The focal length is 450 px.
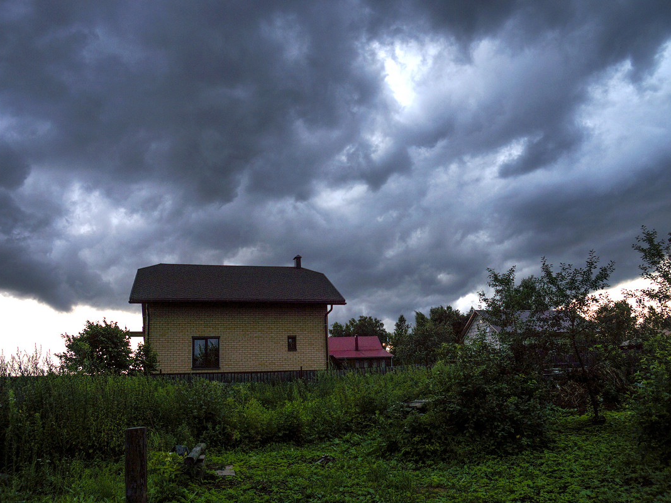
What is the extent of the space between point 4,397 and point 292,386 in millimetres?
7064

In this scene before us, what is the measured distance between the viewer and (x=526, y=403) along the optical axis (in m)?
7.46

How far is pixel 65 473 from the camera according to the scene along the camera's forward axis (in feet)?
19.1

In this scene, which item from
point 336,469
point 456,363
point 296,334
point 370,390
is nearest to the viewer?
point 336,469

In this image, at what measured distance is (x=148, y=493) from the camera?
493 cm

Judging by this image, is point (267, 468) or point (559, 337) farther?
point (559, 337)

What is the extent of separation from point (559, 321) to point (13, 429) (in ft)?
31.1

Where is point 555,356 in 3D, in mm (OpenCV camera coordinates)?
(4429, 2121, 9143)

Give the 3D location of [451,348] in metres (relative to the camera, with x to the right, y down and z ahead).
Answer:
(2.26, 1.90, 8.79)

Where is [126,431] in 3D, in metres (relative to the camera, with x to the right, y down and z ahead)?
(-1.90, 1.63, 4.04)

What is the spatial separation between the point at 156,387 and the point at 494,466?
23.6ft

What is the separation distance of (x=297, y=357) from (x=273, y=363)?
1.00 m

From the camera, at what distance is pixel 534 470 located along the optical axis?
592cm

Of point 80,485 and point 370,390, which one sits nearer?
point 80,485

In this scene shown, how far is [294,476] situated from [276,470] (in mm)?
504

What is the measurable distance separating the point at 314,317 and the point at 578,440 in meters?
13.0

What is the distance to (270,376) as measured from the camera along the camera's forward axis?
541 inches

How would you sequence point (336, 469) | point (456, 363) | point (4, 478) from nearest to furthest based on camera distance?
point (4, 478) → point (336, 469) → point (456, 363)

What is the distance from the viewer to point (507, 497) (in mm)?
5100

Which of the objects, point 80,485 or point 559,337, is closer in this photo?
point 80,485

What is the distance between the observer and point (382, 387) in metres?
11.1

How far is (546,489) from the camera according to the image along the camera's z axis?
206 inches

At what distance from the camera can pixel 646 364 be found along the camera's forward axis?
6.43 m
